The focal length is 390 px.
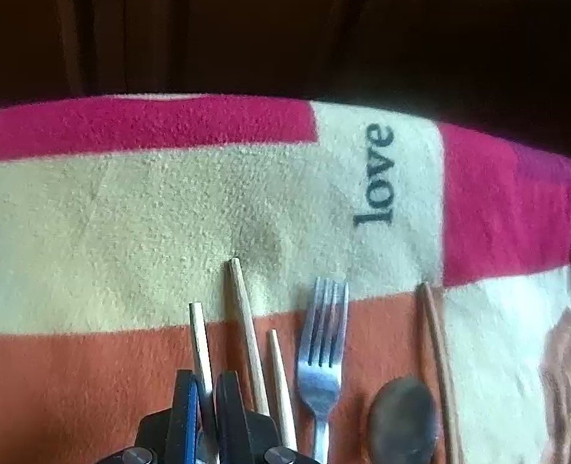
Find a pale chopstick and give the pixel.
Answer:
(201,338)

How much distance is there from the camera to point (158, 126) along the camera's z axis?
167 millimetres

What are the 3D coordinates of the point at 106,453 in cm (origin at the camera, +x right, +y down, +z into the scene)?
(-7.2, 9.2, 13.0)

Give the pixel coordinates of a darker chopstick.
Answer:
(442, 376)

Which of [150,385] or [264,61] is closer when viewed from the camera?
[150,385]

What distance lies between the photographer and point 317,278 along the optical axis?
19.1cm

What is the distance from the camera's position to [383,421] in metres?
0.167

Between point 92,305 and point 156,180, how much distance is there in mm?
65

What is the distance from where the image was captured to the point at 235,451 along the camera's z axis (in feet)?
0.257

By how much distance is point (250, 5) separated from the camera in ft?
1.641

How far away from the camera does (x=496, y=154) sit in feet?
0.782

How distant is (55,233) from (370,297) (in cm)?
16.1

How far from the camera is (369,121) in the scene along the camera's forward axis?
0.203 m

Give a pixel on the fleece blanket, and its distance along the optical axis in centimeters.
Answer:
(84, 233), 15.7 centimeters

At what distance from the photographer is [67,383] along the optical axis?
13.9 cm

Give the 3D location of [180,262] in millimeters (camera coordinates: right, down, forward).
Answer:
(-49, 14, 173)

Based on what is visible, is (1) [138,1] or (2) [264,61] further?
(2) [264,61]

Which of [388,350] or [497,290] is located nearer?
[388,350]

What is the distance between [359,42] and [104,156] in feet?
1.851

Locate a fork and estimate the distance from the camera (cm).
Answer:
(323, 345), 18.3 cm

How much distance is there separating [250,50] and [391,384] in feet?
1.785
